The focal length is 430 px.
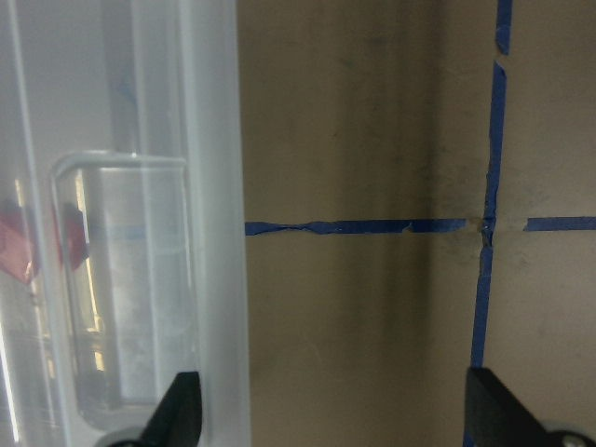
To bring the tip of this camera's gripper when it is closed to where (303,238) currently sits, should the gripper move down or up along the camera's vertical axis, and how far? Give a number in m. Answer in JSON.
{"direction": "up", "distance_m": 0.047}

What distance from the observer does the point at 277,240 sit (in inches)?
12.41

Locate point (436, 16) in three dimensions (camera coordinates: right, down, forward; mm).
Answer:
(89, -138, 289)

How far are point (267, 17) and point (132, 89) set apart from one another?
0.101 m

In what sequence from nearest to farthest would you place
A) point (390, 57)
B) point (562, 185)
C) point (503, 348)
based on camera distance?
1. point (390, 57)
2. point (562, 185)
3. point (503, 348)

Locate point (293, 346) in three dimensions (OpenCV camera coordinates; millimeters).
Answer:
(-8, 97, 332)

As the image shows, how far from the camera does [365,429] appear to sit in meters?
0.348

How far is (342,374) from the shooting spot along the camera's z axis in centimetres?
33.8

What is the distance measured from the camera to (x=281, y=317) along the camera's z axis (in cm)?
32.7

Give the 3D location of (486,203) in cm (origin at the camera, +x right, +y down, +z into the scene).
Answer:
(13.4, -1.3, 31.6)

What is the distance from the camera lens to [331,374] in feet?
1.108

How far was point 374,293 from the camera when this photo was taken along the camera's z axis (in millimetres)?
326

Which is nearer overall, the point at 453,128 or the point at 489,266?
the point at 453,128

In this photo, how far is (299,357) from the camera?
1.095 ft

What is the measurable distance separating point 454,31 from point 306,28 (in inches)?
3.96

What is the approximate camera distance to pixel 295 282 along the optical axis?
0.322 metres

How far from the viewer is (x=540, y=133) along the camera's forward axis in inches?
12.10

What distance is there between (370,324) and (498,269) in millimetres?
106

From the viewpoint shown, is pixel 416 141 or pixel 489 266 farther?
pixel 489 266

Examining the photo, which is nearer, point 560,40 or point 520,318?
point 560,40

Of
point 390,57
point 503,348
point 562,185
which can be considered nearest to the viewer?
point 390,57

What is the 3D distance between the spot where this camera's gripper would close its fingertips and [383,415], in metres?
0.218

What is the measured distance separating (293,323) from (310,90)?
17.1 cm

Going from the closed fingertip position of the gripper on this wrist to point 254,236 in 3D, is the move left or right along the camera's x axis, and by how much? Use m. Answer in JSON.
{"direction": "left", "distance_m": 0.046}

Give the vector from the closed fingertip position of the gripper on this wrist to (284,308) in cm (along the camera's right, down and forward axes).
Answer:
(-2.5, 0.7, 16.6)

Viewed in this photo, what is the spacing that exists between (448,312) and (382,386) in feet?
0.258

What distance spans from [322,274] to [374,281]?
4.0 centimetres
